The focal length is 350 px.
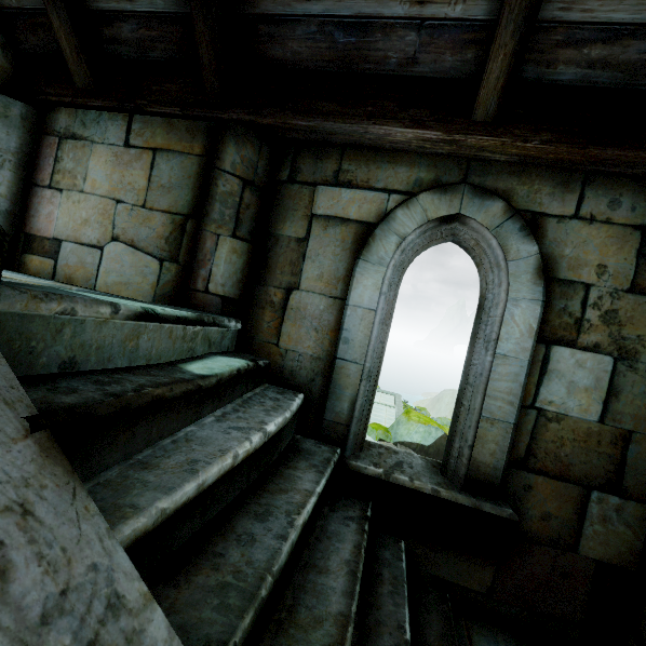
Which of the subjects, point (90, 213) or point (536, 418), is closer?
point (536, 418)

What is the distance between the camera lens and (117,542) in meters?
0.82

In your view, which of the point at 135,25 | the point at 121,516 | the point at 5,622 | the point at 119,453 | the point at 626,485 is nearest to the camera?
the point at 5,622

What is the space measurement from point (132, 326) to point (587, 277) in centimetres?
279

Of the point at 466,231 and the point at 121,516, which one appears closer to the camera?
the point at 121,516

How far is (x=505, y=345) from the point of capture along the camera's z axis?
2.44m

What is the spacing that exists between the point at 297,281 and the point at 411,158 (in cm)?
126

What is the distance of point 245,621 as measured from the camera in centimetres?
99

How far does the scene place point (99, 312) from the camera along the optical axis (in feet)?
4.44

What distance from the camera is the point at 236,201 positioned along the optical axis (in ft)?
8.86

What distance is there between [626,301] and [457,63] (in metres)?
1.89

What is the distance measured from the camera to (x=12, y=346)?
1091 mm

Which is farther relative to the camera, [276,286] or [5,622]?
[276,286]

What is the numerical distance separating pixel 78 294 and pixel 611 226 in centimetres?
314

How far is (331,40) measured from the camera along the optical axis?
2287mm

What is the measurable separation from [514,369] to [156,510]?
7.58 ft

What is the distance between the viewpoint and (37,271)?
9.71 ft

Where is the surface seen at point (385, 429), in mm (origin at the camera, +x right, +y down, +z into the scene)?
(3770, 6510, 21160)

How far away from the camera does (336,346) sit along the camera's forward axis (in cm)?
269

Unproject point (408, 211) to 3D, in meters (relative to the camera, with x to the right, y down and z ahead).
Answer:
(0.64, -0.83, 2.59)

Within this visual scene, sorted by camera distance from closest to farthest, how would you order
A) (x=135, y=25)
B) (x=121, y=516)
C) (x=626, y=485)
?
(x=121, y=516), (x=626, y=485), (x=135, y=25)

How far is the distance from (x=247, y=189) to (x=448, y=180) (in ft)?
5.02

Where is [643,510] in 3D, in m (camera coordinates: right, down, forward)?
(2.07, 1.21, 2.27)
